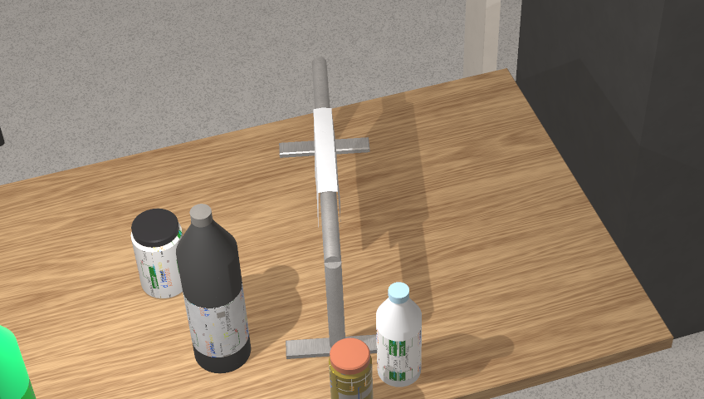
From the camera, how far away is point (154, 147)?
145.50 inches

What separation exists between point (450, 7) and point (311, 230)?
199.5 cm

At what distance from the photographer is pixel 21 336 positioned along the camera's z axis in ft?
6.892

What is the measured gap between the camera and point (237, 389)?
79.39 inches

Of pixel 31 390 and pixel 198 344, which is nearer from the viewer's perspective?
pixel 31 390

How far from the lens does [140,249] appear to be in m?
2.065

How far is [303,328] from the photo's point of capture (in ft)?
6.872

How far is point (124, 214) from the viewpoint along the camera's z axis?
2.281m

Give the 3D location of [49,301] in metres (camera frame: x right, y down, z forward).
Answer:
(-0.487, 0.164, 2.149)

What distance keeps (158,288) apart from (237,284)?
23.7cm

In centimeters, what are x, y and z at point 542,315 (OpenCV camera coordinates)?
(30.0, 18.2, 209.9)

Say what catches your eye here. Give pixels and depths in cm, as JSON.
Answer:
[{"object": "jar", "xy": [157, 252], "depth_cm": 206.0}]

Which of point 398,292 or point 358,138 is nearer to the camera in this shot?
point 398,292

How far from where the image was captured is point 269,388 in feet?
6.613

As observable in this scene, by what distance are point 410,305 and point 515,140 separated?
568 mm

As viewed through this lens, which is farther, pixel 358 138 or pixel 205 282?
pixel 358 138

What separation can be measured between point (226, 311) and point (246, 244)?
0.969ft

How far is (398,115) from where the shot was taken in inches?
95.91
